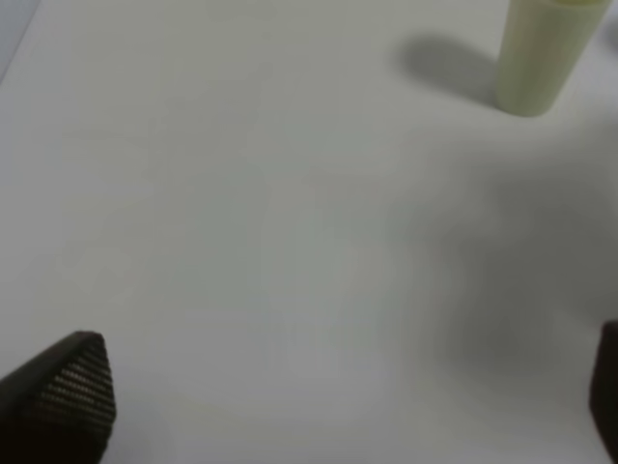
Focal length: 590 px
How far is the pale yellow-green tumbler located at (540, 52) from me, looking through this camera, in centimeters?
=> roughly 40 cm
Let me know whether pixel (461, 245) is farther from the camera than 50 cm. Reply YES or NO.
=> NO
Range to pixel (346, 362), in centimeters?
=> roughly 34 cm
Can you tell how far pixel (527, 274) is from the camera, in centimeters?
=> roughly 37 cm
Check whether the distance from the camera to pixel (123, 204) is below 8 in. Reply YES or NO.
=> NO
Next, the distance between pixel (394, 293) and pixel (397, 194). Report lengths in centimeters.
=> roughly 8 cm
